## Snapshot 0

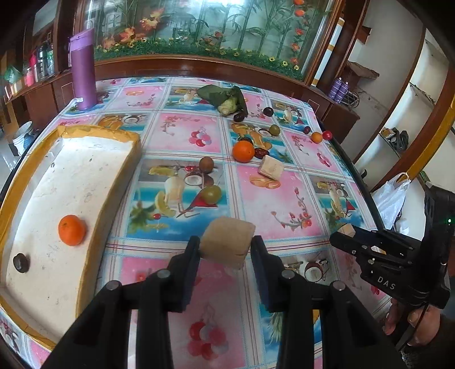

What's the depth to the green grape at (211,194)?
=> 0.208 meters.
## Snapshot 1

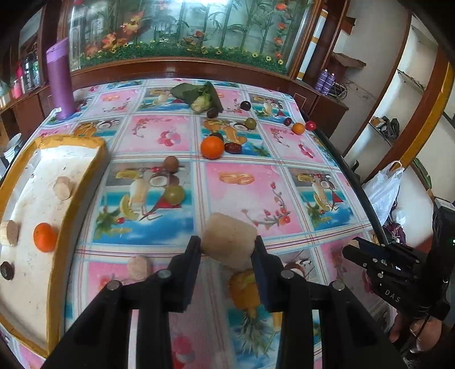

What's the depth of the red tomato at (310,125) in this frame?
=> 0.422 meters.
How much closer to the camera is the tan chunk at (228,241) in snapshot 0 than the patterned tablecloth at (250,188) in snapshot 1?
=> 0.143 meters.
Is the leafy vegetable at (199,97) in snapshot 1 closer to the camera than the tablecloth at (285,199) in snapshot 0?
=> No.
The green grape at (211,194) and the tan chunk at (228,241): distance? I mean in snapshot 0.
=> 0.108 meters.
